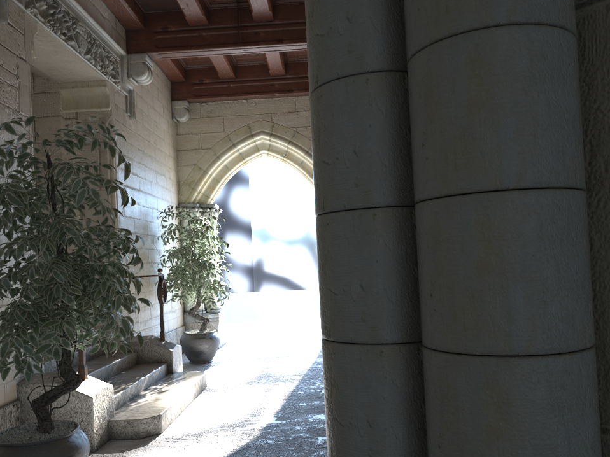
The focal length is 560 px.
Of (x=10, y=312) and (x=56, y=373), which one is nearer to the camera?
(x=10, y=312)

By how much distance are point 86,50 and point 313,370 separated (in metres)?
3.20

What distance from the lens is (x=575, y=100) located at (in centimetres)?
83

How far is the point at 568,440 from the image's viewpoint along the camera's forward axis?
0.77m

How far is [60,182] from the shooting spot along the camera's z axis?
248 cm

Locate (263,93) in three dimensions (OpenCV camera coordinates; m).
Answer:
(-0.48, -1.56, 6.62)

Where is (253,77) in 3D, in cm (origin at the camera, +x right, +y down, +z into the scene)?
(-60, -175, 664)

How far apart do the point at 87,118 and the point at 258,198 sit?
13.2 feet

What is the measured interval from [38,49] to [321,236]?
370 centimetres

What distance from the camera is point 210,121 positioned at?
677cm

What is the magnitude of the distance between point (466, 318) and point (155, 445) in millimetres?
2718

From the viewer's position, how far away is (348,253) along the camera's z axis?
978 mm

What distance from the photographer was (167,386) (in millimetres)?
4078

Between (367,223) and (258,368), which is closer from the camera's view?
(367,223)

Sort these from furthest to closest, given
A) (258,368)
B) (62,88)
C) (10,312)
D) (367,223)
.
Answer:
(258,368) > (62,88) > (10,312) > (367,223)

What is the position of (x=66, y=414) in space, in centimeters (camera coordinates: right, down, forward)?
(-129, 101, 301)

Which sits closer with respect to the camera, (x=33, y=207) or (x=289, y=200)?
(x=33, y=207)

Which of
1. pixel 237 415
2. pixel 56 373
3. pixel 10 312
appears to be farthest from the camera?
pixel 237 415

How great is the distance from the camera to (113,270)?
2.49 m

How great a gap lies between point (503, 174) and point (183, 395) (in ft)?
11.3

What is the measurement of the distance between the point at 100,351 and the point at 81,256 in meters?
2.30

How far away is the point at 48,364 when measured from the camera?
363cm

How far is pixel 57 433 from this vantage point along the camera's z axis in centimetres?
228
